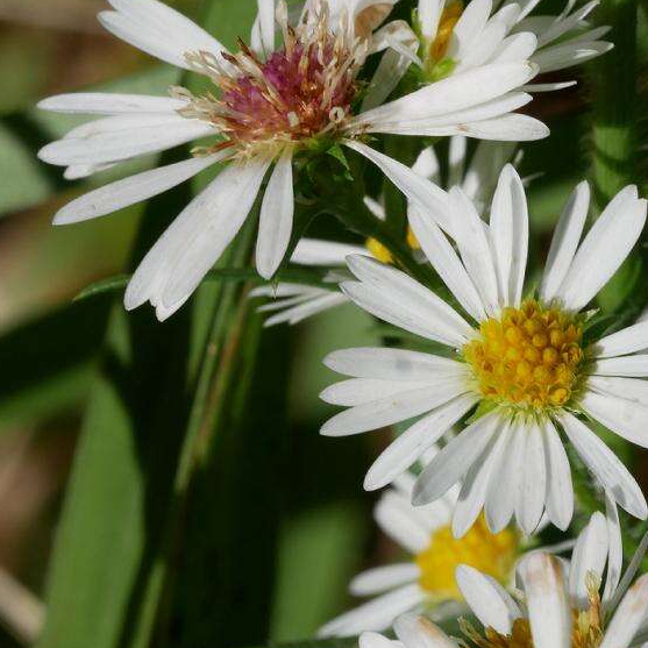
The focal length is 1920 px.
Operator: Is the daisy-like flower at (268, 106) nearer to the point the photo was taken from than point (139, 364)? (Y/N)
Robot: Y.
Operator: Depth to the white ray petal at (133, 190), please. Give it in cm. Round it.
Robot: ~8 cm.
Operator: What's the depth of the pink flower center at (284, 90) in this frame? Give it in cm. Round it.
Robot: ~8 cm.
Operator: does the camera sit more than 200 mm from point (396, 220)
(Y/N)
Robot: N.
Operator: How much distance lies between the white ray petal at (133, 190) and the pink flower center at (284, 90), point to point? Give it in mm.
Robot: ~7 mm.
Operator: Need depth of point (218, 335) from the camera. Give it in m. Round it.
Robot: ~0.10 m.
